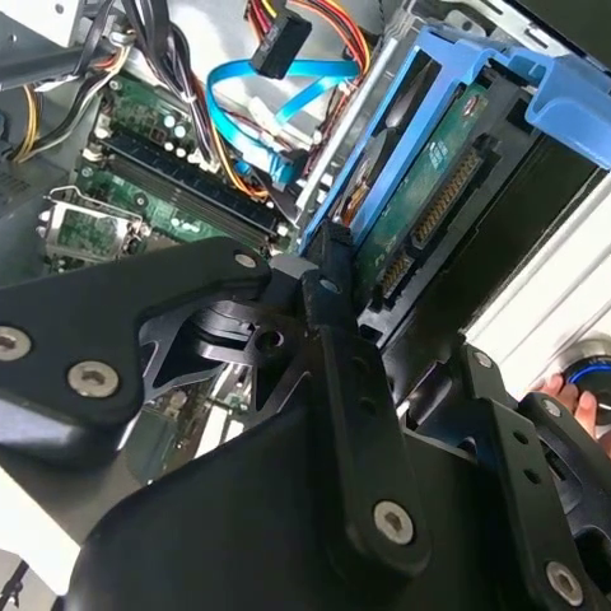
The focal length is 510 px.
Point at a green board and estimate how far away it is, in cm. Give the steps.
Location: (411, 197)
Edge pixels: (357, 283), (483, 87)
Size in pixels = sqrt((483 - 357)^2 + (283 - 87)^2) = 233 px
Actual size: about 5.7 cm
Depth = focal length * actual size / size in pixels = 510 * 5.7 / 233 = 12.5 cm
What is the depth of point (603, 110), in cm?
10.0
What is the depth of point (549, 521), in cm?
7.6
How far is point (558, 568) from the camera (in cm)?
6.8
